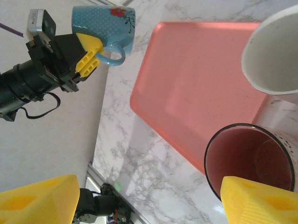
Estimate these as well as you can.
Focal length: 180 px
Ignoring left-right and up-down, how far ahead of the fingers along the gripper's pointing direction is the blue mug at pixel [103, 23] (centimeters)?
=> 25.9 centimeters
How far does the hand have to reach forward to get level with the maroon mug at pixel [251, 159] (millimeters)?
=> 145 millimeters
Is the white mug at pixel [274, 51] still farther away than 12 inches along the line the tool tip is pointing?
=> nope
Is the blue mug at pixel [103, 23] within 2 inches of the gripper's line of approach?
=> nope
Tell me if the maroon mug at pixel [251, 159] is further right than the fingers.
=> yep
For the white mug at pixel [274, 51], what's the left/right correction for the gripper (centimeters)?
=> right by 14.1 centimeters
